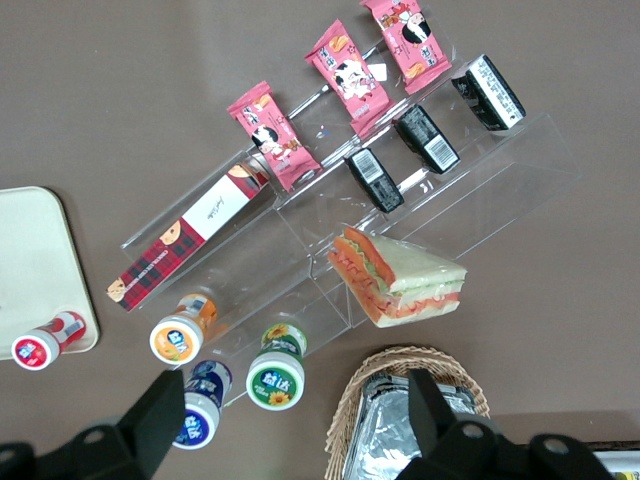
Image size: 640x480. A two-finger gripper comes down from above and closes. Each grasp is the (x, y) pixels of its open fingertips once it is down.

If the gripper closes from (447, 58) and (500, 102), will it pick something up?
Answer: No

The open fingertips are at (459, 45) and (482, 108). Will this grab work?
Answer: No

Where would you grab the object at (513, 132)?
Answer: [[460, 115], [515, 90]]

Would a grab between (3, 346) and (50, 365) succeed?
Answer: No

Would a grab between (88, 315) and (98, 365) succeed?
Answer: No

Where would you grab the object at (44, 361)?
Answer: [[29, 322], [65, 360]]

